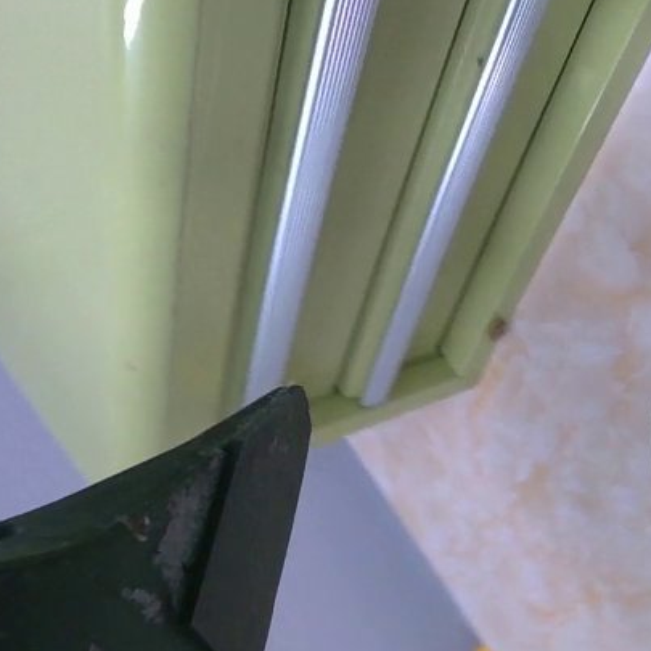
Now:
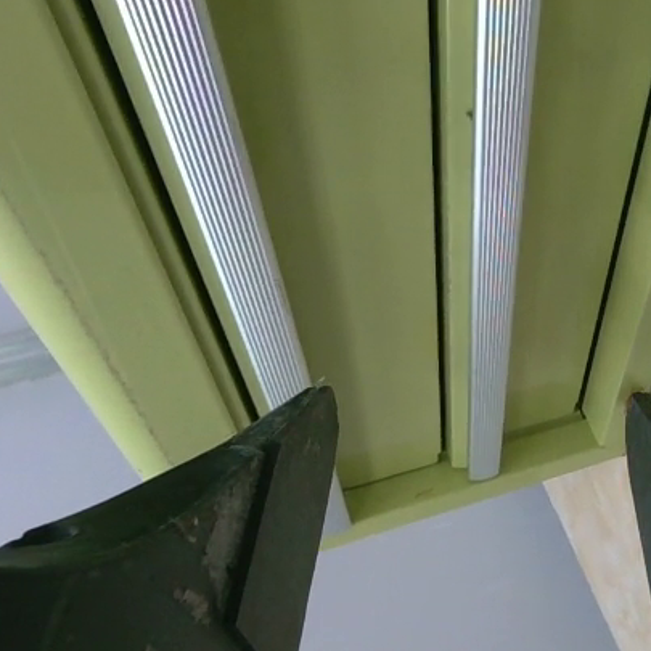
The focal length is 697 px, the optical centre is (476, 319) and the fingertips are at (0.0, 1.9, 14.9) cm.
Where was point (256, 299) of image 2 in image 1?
[297, 212]
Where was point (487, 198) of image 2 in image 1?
[465, 148]
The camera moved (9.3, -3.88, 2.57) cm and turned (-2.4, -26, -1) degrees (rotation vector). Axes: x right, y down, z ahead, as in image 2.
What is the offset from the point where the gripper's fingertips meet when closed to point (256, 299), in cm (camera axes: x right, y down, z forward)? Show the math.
In image 1: (297, 212)
Lens distortion: small
Corrected for the turn = (297, 212) rotated by (2.4, 26, 1) degrees = (621, 182)
Parallax in x = 621 - 256 = 365 px
Pixels from centre = 621 - 476 = 145 px
Depth = (focal length * move right - pixels from centre * move ahead) / parallax = (697 * 9.3 - 145 * 2.57) / 365 = (6482.1 - 372.65) / 365 = 6109.45 / 365 = 16.7 cm
Right of the camera = (x - centre x) * depth / focal length = (256 - 476) * 16.7 / 697 = -5.3 cm
Down from the camera = (y - centre y) * depth / focal length = (299 - 319) * 16.7 / 697 = -0.5 cm
From the fingertips = (right, down, depth) - fingertips = (-5.3, -0.5, 16.7) - (0.0, 1.9, 14.9) = (-5.3, -2.4, 1.8) cm
Would the fingertips close on that exact spot? no
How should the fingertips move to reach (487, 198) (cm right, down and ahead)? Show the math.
In image 1: (465, 148)
Lens distortion: small
Corrected for the turn = (465, 148) rotated by (2.4, 26, 1) degrees = (808, 99)
Parallax in x = 808 - 487 = 321 px
Pixels from centre = 808 - 476 = 332 px
Depth = (focal length * move right - pixels from centre * move ahead) / parallax = (697 * 9.3 - 332 * 2.57) / 321 = (6482.1 - 853.24) / 321 = 5628.86 / 321 = 17.5 cm
Right of the camera = (x - centre x) * depth / focal length = (487 - 476) * 17.5 / 697 = 0.3 cm
Down from the camera = (y - centre y) * depth / focal length = (198 - 319) * 17.5 / 697 = -3.0 cm
From the fingertips = (right, down, depth) - fingertips = (0.3, -3.0, 17.5) - (0.0, 1.9, 14.9) = (0.3, -4.9, 2.6) cm
Would the fingertips close on that exact spot? no
